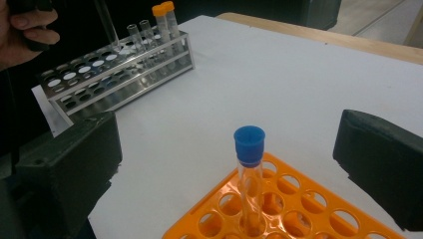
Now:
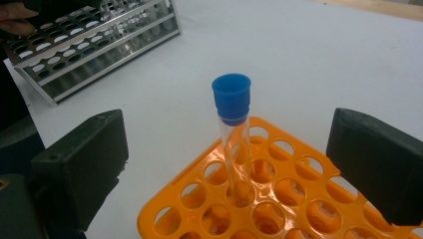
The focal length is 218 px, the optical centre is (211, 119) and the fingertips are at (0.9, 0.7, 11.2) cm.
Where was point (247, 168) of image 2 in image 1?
[258, 201]
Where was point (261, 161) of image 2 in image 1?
[271, 194]
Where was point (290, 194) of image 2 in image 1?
[297, 225]
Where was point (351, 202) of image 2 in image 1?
[353, 235]
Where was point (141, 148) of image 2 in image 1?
[157, 177]
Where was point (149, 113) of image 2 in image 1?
[164, 143]
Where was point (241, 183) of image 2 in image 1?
[253, 214]
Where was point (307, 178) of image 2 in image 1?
[312, 212]
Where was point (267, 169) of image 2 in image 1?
[276, 201]
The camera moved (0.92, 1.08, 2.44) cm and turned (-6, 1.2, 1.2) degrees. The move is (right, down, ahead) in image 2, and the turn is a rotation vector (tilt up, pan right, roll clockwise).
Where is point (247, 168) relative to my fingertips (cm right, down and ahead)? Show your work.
Same point in image 1: (258, 201)
Lens distortion: small
Without the rotation = (258, 201) rotated by (6, -1.2, -1.2) degrees = (253, 175)
Parallax in y = 175 - 168 = 7 px, too small to triangulate
Depth by eye: about 12.5 cm
Right of the camera = (x - centre x) * depth / focal length = (247 - 211) * 12.5 / 218 = 2.1 cm
Down from the camera = (y - centre y) * depth / focal length = (168 - 119) * 12.5 / 218 = 2.8 cm
From the fingertips = (right, down, depth) - fingertips = (2.1, 2.8, 12.5) - (0.9, 0.7, 11.2) = (1.2, 2.1, 1.3) cm
Between the fingers? no
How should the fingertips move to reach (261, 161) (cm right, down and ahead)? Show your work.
Same point in image 1: (271, 194)
Lens distortion: small
Without the rotation = (271, 194) rotated by (6, -1.2, -1.2) degrees = (266, 168)
Parallax in y = 168 - 161 = 7 px, too small to triangulate
Depth by eye: about 15.6 cm
Right of the camera = (x - centre x) * depth / focal length = (261 - 211) * 15.6 / 218 = 3.6 cm
Down from the camera = (y - centre y) * depth / focal length = (161 - 119) * 15.6 / 218 = 3.0 cm
From the fingertips = (right, down, depth) - fingertips = (3.6, 3.0, 15.6) - (0.9, 0.7, 11.2) = (2.7, 2.3, 4.4) cm
Between the fingers? no
